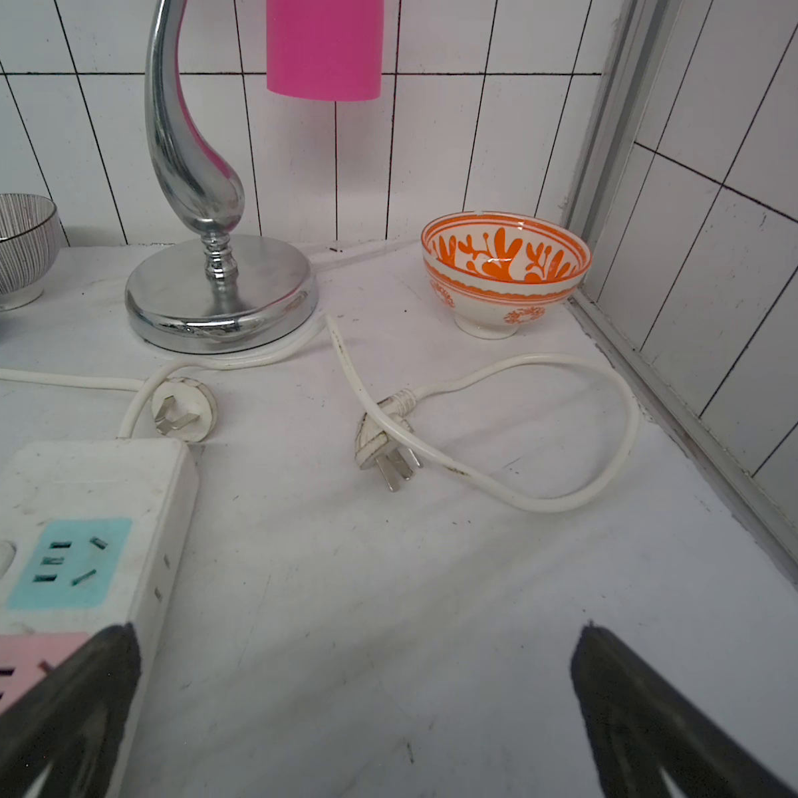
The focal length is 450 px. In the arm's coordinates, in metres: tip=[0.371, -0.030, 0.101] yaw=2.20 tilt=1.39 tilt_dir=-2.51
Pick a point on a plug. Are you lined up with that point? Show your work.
Plug: at (185, 408)
Spot straight below the gripper: (358, 786)
Error right in the image ≈ -0.096 m
Error up in the image ≈ 0.147 m
Image right, in the arm's axes = (cos(yaw), sin(yaw)) = (cos(2.20), sin(2.20)) = (-0.589, 0.808)
Image up, in the arm's axes = (-sin(yaw), cos(yaw)) = (-0.808, -0.589)
Move = error right × image right + error up × image up = -0.096 × (-0.589, 0.808) + 0.147 × (-0.808, -0.589) = (-0.062, -0.164) m
Goal = tip + move = (0.371, -0.030) + (-0.062, -0.164) = (0.309, -0.194) m
Distance to move = √((-0.062)² + (-0.164)²) = 0.175 m
Lined up (within 0.02 m)? 0.175 ≥ 0.02, so no
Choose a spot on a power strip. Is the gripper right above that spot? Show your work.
Power strip: at (60, 563)
Spot straight below the gripper: (358, 786)
Error right in the image ≈ -0.115 m
Error up in the image ≈ 0.055 m
Image right, in the arm's axes = (cos(yaw), sin(yaw)) = (cos(2.20), sin(2.20)) = (-0.589, 0.808)
Image up, in the arm's axes = (-sin(yaw), cos(yaw)) = (-0.808, -0.589)
Move = error right × image right + error up × image up = -0.115 × (-0.589, 0.808) + 0.055 × (-0.808, -0.589) = (0.023, -0.125) m
Goal = tip + move = (0.371, -0.030) + (0.023, -0.125) = (0.394, -0.155) m
Distance to move = √(0.023² + (-0.125)²) = 0.127 m
Lined up (within 0.02 m)? 0.127 ≥ 0.02, so no
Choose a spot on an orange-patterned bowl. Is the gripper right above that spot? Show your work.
Orange-patterned bowl: at (509, 264)
Spot straight below the gripper: (358, 786)
Error right in the image ≈ 0.114 m
Error up in the image ≈ 0.288 m
Image right, in the arm's axes = (cos(yaw), sin(yaw)) = (cos(2.20), sin(2.20)) = (-0.589, 0.808)
Image up, in the arm's axes = (-sin(yaw), cos(yaw)) = (-0.808, -0.589)
Move = error right × image right + error up × image up = 0.114 × (-0.589, 0.808) + 0.288 × (-0.808, -0.589) = (-0.300, -0.078) m
Goal = tip + move = (0.371, -0.030) + (-0.300, -0.078) = (0.071, -0.108) m
Distance to move = √((-0.300)² + (-0.078)²) = 0.310 m
Lined up (within 0.02 m)? 0.310 ≥ 0.02, so no
